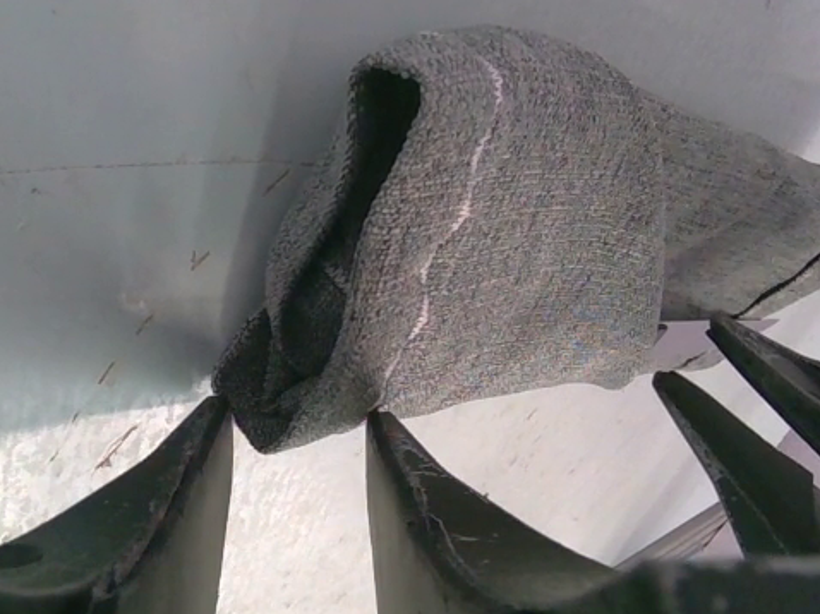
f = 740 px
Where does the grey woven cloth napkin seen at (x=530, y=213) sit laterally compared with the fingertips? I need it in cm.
Right by 4.4 centimeters
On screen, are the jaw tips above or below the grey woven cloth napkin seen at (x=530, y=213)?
Below
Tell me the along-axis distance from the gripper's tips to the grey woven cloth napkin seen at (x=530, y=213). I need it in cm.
2.4 centimeters
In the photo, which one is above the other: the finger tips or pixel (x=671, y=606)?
The finger tips
